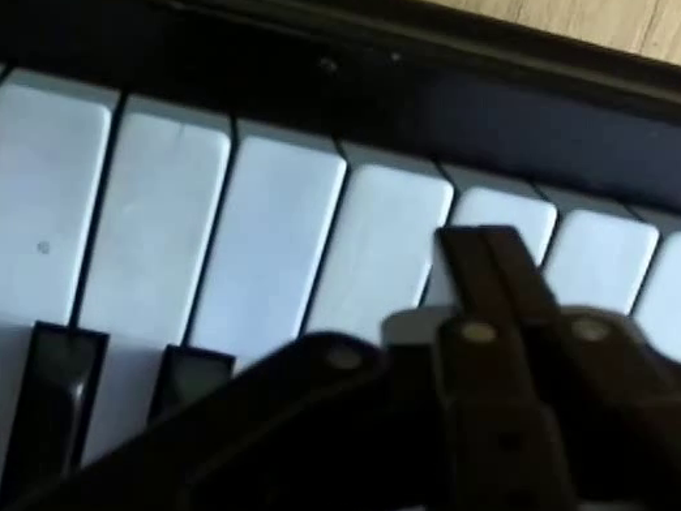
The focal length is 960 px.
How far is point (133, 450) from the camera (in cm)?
10.2
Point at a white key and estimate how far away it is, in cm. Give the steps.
Pixel: (286, 163)
Edges: (214, 237), (318, 262)
Size in the image = √((318 − 214)² + (262 − 237)²) = 107 px
True size ≈ 2.2 cm
Distance = focal length × true size ÷ size in the image = 960 × 2.2 ÷ 107 = 19.7 cm
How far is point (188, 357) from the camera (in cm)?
19.9
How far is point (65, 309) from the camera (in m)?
0.194
